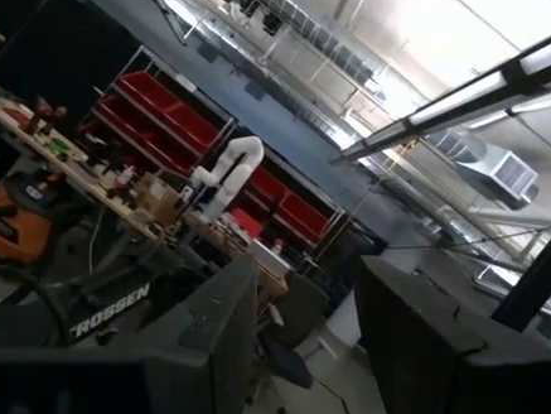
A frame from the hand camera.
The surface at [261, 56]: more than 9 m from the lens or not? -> Nope
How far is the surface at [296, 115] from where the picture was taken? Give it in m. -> 5.08
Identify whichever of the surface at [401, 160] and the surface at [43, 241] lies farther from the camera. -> surface at [401, 160]
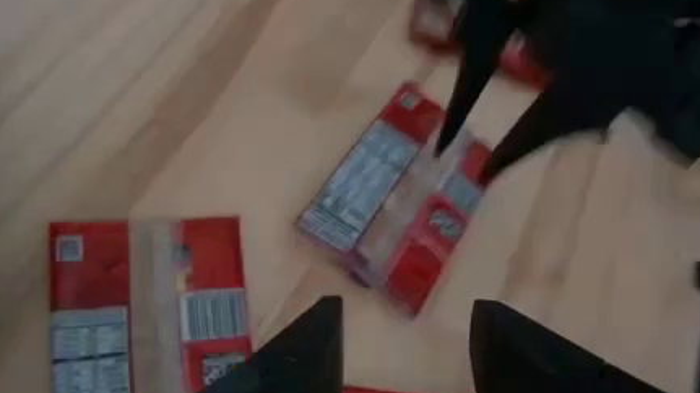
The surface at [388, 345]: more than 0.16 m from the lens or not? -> Yep
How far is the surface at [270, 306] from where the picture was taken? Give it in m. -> 0.32
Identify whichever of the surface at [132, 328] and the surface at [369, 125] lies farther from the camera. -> surface at [369, 125]
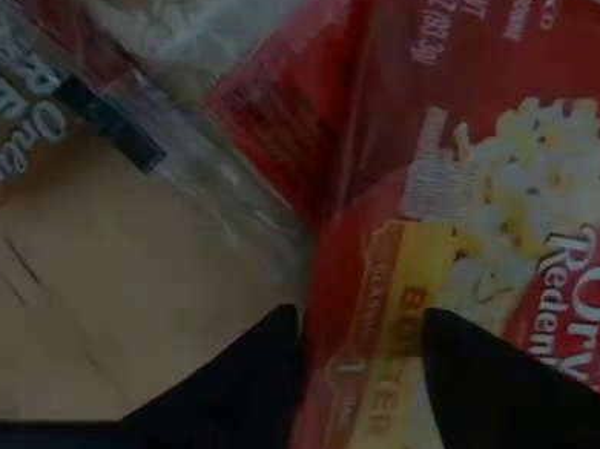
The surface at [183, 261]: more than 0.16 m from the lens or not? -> Nope
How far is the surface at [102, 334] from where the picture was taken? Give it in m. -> 0.10
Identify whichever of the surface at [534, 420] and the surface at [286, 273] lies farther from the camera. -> surface at [286, 273]
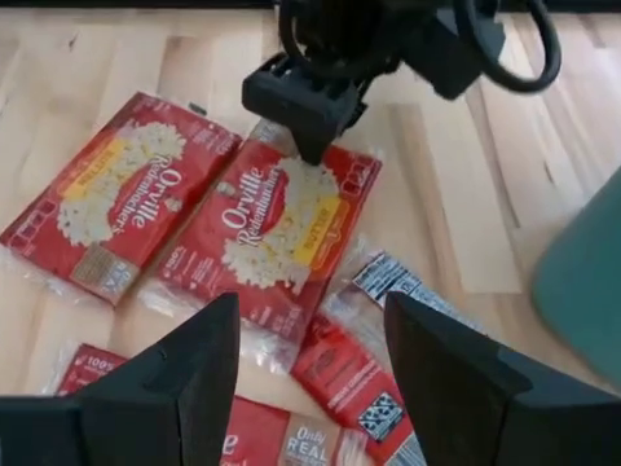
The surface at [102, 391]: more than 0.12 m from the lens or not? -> Nope
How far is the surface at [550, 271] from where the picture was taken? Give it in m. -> 0.27
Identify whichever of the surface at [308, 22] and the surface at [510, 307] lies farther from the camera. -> surface at [510, 307]
